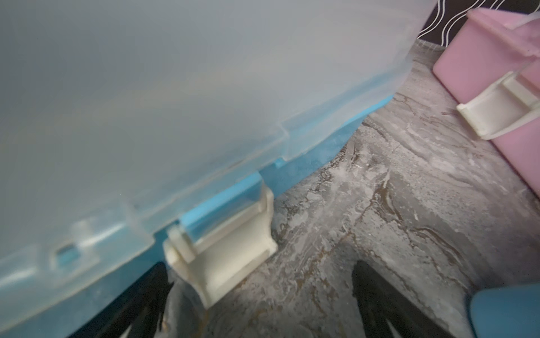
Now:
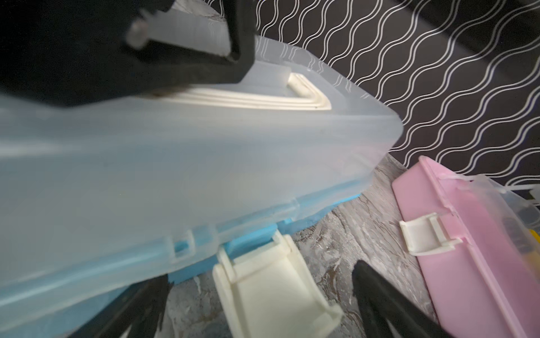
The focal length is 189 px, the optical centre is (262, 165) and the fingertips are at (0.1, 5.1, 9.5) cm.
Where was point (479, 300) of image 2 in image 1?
out of view
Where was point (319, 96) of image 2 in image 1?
out of view
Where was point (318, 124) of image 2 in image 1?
out of view
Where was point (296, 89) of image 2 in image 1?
out of view
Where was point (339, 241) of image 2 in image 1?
[382, 154]
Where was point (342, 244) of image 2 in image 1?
[387, 155]
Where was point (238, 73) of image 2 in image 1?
out of view
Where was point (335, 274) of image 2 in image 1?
[386, 191]
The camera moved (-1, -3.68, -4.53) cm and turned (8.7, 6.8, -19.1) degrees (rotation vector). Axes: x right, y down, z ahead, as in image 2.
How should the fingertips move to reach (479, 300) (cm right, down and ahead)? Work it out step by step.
Match in image 1: out of view, so can't triangulate
Depth by eye ≈ 20.2 cm
Right of the camera ≈ 23.3 cm
Down from the camera ≈ 13.4 cm
From the fingertips = (right, down, depth) - fingertips = (23.3, 13.4, 20.2) - (0.1, 5.1, 9.5) = (23.2, 8.3, 10.7) cm
Between the fingers? no
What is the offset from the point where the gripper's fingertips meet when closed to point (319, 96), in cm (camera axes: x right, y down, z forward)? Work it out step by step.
Match in image 1: out of view, so can't triangulate
Depth by eye ≈ 10.0 cm
Right of the camera ≈ 3.0 cm
Down from the camera ≈ -3.4 cm
From the fingertips = (right, down, depth) - fingertips = (3.0, -3.4, 10.0) - (0.1, 5.1, 9.5) = (2.9, -8.5, 0.5) cm
Between the fingers? no
